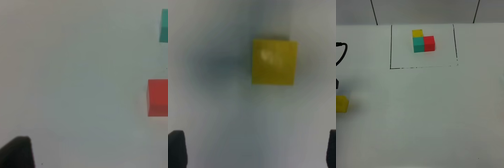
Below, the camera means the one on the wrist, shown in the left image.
- L/R of the red cube located at 162,97 w.r.t. gripper: right
